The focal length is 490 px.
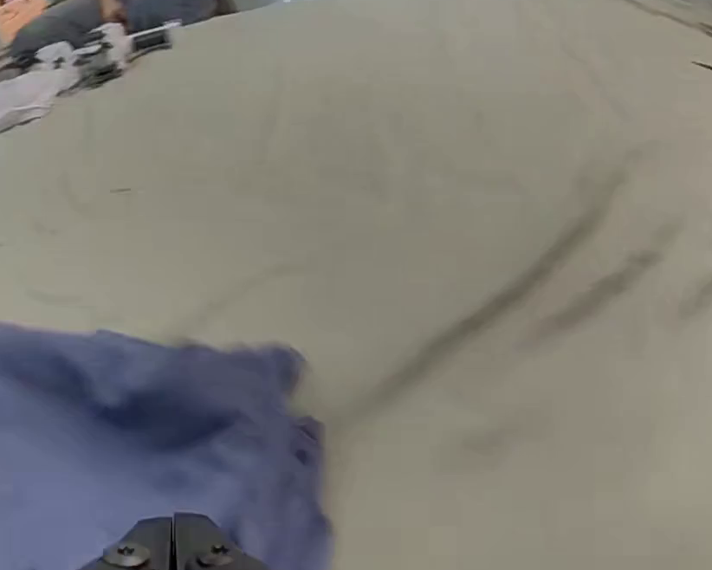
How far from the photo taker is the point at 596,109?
43.7cm

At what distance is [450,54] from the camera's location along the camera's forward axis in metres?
0.58

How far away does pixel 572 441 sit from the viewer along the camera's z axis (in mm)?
215

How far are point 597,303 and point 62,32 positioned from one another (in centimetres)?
145.4

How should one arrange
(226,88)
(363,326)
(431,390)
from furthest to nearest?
(226,88), (363,326), (431,390)

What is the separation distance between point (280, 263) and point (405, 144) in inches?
6.80

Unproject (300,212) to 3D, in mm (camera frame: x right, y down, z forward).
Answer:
(-39, -53, 363)

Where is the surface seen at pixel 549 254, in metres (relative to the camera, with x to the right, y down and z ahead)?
(0.123, -0.019, 0.303)

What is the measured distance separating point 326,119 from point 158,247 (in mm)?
219

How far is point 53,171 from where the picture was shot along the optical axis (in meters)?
0.51

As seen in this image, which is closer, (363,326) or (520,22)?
(363,326)

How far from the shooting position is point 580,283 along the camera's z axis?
0.28 meters

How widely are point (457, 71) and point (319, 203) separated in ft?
0.93

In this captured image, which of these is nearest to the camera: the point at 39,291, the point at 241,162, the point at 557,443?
the point at 557,443

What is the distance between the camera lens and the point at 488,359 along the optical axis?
25.3 cm

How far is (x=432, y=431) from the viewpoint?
226 mm

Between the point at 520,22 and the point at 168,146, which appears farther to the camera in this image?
the point at 520,22

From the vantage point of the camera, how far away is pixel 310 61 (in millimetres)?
624

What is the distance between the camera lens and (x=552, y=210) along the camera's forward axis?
33.5cm

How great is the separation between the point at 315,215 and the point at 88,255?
0.19 meters

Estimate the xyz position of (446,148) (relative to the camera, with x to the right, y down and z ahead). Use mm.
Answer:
(80, -111, 407)

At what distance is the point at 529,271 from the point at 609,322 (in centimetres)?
5.7
